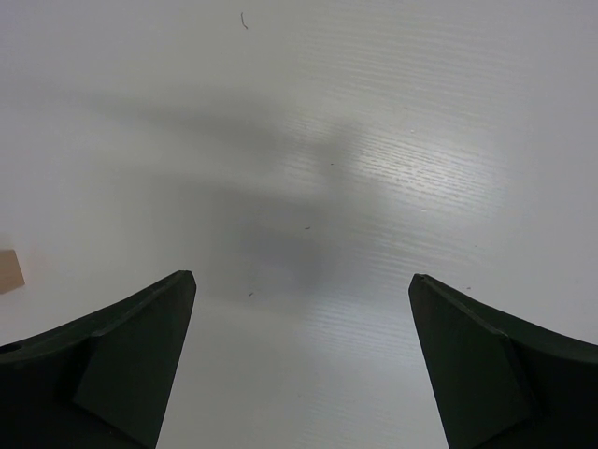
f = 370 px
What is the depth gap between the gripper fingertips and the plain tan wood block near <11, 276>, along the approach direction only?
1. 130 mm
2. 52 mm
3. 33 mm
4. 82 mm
4
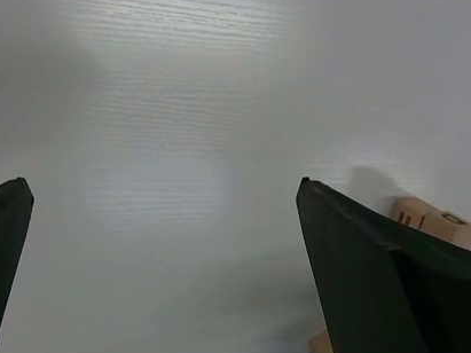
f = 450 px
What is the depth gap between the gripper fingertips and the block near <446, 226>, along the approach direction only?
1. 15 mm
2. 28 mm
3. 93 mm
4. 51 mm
3
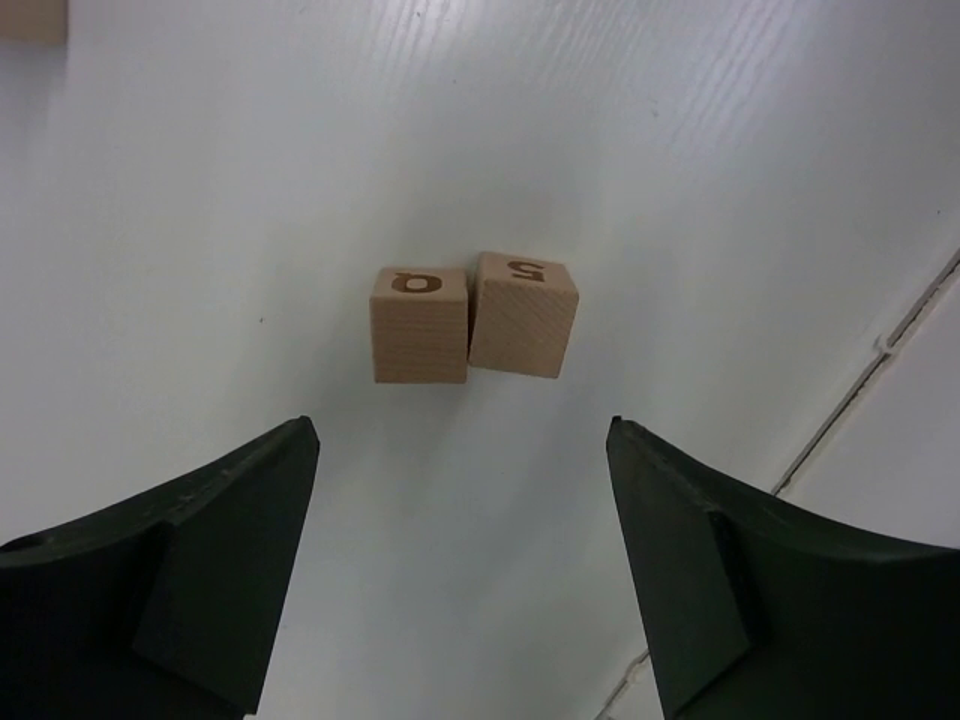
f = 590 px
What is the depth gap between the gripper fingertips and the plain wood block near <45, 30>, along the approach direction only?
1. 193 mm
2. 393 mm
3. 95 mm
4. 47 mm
3
